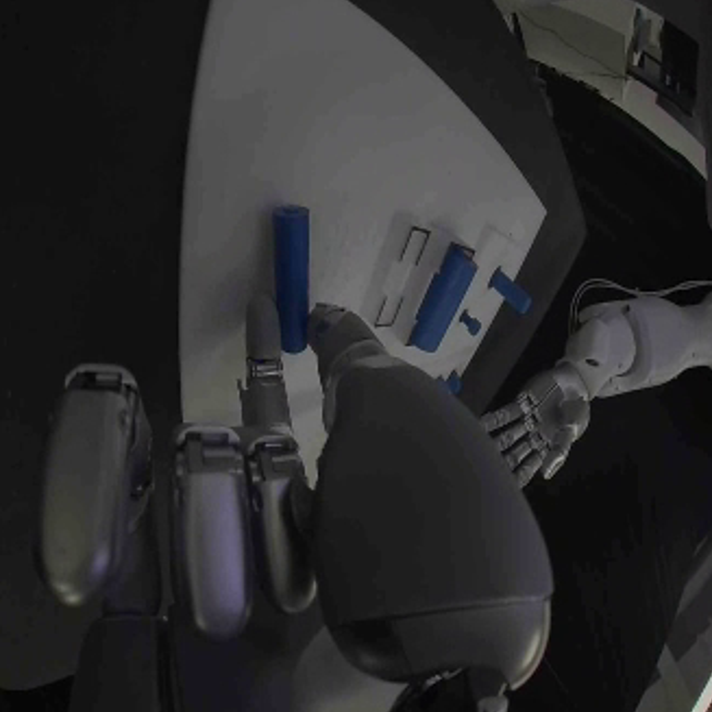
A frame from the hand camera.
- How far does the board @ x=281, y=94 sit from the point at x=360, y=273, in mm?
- Just about 92 mm.
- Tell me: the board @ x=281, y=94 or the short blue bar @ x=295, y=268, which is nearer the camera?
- The board is nearer the lens.
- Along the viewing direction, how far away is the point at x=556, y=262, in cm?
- Its depth is about 50.2 cm.
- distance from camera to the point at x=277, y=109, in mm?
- 95 mm.
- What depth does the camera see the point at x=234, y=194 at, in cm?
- Close to 10.2 cm.
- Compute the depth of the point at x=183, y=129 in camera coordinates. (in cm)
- 8.0 cm or so.
